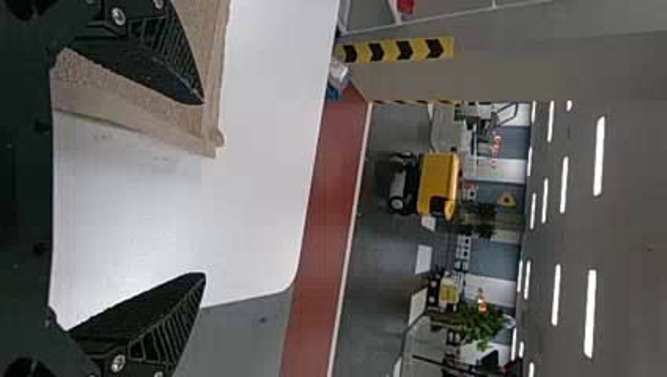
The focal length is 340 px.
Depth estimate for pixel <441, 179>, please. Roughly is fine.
13 ft
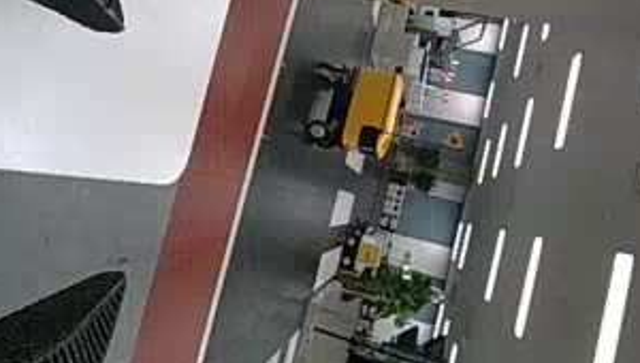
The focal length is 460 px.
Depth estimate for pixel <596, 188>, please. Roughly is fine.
15 ft
